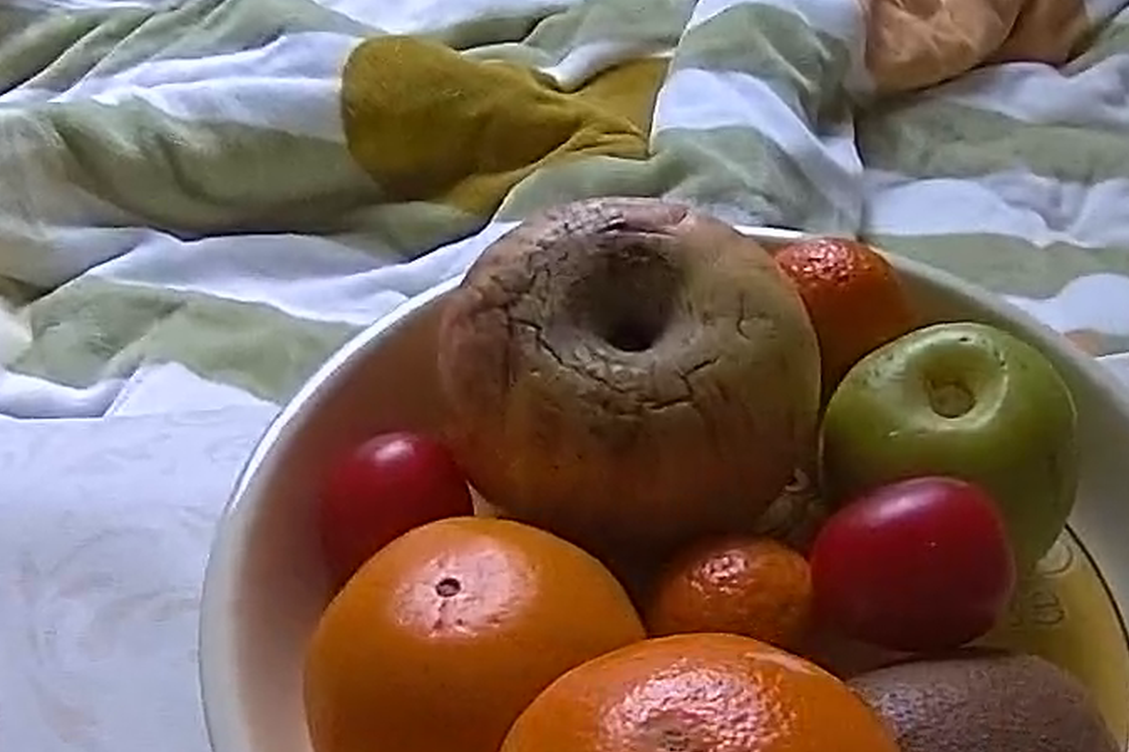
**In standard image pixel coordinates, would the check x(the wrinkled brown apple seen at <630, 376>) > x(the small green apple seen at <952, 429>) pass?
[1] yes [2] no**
[2]

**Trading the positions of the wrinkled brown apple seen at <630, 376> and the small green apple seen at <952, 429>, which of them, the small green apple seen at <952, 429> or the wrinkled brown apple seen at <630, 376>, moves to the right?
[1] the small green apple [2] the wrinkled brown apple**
[2]

